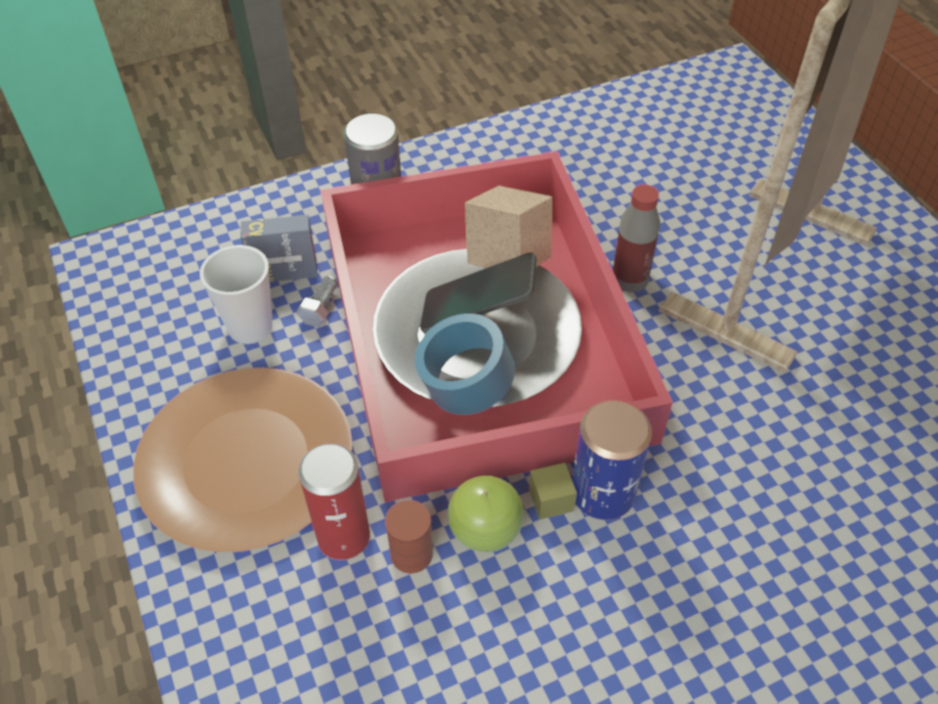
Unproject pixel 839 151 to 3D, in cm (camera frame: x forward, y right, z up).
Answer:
(106.5, 41.4, 22.4)

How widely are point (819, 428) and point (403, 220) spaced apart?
0.557 metres

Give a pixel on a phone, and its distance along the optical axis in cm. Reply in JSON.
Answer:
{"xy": [481, 290], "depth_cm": 107.6}

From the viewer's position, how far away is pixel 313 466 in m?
0.846

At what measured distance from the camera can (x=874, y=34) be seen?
0.939 meters

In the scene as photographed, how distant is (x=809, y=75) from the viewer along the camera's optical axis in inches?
32.51

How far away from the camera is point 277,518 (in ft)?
3.124

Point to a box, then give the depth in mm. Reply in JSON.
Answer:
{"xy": [508, 226], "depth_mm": 1073}

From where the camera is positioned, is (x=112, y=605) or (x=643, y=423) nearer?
(x=643, y=423)

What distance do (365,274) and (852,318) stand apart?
583 millimetres

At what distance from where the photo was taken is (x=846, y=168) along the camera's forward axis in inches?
50.82

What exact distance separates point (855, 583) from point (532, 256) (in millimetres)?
470

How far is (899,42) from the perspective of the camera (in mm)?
2283

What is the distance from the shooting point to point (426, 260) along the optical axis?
115.5 cm

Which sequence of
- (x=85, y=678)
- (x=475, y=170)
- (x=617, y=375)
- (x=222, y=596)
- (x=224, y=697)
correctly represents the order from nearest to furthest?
(x=224, y=697) → (x=222, y=596) → (x=617, y=375) → (x=475, y=170) → (x=85, y=678)

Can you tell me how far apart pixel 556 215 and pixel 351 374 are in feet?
1.139

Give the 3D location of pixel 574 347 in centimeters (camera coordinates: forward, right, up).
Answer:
(107.0, 11.8, 0.5)

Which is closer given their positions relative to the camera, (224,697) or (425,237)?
(224,697)

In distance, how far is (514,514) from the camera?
0.904m
